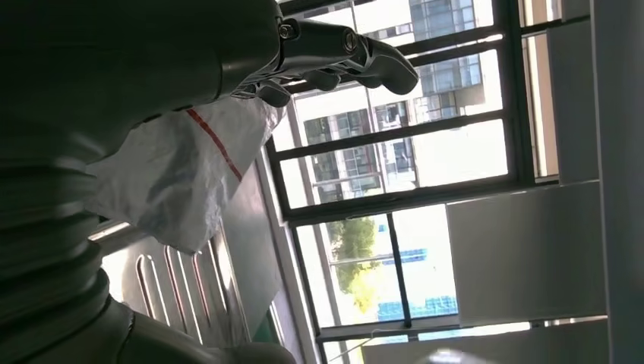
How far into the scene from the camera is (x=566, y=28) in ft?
8.37

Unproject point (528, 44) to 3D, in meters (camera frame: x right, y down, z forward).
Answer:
(1.718, -1.182, 2.715)

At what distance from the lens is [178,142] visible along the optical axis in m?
0.20

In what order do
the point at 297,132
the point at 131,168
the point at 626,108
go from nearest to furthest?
the point at 131,168, the point at 626,108, the point at 297,132

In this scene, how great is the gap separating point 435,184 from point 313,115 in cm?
138.4

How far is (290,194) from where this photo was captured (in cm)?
351.2

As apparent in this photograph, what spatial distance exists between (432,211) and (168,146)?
3.19m

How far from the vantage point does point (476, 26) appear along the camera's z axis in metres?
2.82

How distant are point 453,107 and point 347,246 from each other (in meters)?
1.72

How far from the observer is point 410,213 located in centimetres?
322.1

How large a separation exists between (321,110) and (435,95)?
109.4cm

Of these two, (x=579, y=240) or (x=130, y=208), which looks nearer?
(x=130, y=208)

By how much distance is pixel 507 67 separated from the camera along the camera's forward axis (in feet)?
9.27

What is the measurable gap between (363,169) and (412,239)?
0.85m

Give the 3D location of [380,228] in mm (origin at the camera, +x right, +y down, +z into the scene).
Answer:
(576, 444, 3329)

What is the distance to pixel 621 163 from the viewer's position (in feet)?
7.98

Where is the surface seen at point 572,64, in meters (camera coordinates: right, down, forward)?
(1.975, -0.965, 2.574)

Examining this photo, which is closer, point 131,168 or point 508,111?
point 131,168

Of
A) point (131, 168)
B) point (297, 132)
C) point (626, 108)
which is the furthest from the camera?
point (297, 132)

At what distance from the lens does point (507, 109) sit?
288.0cm

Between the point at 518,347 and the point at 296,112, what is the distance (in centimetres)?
303.2

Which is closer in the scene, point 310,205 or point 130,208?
point 130,208

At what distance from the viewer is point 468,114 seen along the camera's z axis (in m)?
2.97
